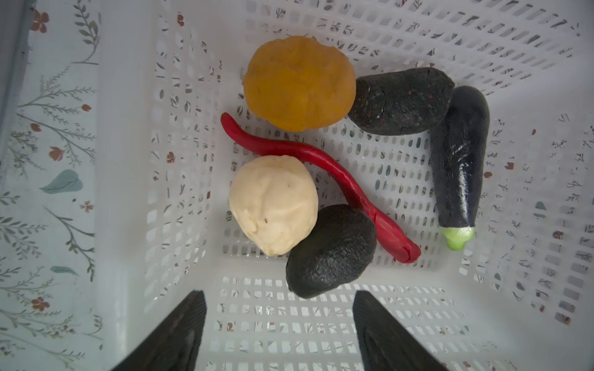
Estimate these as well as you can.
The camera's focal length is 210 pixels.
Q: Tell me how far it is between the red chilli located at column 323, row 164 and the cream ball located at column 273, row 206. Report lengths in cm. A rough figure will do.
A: 8 cm
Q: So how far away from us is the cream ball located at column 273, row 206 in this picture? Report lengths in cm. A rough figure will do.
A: 14 cm
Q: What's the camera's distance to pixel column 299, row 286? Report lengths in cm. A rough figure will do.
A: 18 cm
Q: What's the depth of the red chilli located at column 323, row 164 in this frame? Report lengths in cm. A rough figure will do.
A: 19 cm
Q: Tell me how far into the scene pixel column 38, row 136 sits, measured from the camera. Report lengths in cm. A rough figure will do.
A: 18 cm
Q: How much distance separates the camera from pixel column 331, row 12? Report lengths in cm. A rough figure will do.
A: 14 cm
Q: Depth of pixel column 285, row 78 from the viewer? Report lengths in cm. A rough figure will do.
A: 14 cm
